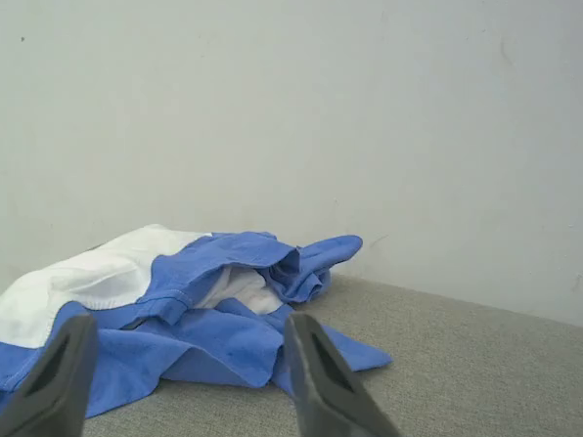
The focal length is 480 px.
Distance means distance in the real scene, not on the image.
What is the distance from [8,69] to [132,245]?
0.501 meters

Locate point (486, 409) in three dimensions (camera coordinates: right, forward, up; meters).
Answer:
(0.124, 0.328, -0.124)

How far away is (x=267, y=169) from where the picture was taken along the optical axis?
0.667 metres

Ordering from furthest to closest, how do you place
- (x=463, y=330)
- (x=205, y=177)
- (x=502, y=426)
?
(x=205, y=177), (x=463, y=330), (x=502, y=426)

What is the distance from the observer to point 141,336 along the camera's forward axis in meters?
0.297

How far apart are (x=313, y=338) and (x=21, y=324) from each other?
0.293m

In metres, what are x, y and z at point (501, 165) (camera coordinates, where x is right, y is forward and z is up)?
(0.229, 0.593, 0.057)

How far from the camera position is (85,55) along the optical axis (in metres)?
0.677

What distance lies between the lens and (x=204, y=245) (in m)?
0.406

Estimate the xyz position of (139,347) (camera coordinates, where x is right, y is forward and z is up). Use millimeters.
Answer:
(-97, 299, -83)

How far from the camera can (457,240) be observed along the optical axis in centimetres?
63.3

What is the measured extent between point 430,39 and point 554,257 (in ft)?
0.931

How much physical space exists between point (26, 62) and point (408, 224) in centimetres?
60.0

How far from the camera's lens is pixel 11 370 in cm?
29.2

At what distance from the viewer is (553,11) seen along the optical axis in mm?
533

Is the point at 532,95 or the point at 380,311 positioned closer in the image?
the point at 380,311

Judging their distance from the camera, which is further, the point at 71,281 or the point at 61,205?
the point at 61,205

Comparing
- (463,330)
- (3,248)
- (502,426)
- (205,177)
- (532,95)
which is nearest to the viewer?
(502,426)

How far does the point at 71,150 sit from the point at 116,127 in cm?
9.9

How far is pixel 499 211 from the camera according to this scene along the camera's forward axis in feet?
1.999

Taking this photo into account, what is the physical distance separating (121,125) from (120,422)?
51.6 cm

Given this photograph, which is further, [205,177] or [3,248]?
[3,248]

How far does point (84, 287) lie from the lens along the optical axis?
33.5 cm
